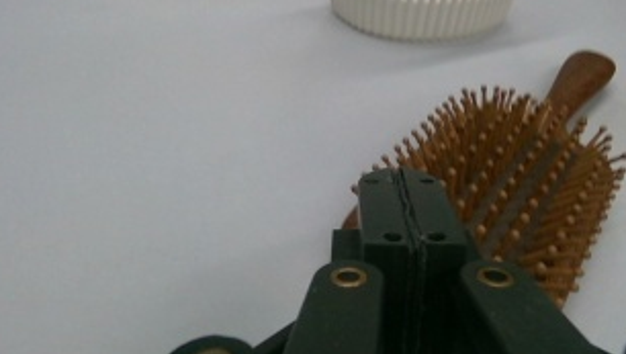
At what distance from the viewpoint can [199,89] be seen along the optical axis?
0.268 m

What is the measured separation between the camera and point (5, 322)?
0.155m

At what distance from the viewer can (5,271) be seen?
0.171 m

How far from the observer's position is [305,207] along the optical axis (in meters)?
0.195

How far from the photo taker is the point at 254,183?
20.7cm

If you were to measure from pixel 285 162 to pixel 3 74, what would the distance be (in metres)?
0.188

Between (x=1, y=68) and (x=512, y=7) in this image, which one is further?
(x=512, y=7)

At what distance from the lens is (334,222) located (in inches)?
7.44

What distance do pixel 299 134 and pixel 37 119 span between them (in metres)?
0.138

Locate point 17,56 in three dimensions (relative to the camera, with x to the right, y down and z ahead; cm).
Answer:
(-18.6, -7.7, 29.5)

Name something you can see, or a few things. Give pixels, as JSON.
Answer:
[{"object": "hairbrush", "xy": [514, 174]}]

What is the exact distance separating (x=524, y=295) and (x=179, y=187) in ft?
0.553

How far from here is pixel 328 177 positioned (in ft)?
0.691

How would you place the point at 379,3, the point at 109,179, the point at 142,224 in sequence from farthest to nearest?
the point at 379,3, the point at 109,179, the point at 142,224

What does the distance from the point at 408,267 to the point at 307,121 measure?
0.174 m

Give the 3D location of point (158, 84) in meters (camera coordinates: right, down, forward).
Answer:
(-0.091, -0.055, 0.271)

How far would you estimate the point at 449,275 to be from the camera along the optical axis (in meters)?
0.076

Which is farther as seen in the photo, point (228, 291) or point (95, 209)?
point (95, 209)
